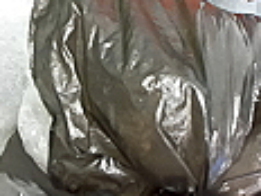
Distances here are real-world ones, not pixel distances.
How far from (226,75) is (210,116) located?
0.029 m

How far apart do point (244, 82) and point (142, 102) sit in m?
0.066

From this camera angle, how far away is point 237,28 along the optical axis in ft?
0.438

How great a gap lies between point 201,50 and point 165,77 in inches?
1.24

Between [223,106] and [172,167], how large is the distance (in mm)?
48

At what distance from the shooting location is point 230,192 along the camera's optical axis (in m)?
0.118

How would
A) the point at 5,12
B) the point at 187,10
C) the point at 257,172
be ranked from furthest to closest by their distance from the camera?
the point at 5,12
the point at 187,10
the point at 257,172

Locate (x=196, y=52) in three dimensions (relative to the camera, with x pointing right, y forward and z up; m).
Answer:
(0.042, 0.127, 0.029)

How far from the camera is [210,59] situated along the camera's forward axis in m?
0.126

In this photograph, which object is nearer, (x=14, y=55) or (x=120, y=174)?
(x=120, y=174)

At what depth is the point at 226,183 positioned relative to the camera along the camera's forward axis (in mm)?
119

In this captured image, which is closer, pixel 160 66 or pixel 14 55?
pixel 160 66

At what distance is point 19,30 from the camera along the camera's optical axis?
637 mm

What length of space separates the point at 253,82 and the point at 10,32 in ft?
2.235

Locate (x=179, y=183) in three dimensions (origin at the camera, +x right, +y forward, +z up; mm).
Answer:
(30, 123, -53)

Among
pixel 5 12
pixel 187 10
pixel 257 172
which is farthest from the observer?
pixel 5 12

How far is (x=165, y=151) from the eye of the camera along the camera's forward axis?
12.1cm

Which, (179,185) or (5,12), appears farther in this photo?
(5,12)

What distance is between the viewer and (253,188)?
11.5 cm

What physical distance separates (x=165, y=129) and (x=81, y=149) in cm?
6.5

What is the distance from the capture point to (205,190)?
0.391 ft

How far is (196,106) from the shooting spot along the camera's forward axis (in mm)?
116

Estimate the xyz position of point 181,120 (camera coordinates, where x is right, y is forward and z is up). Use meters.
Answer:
(0.030, 0.117, -0.013)
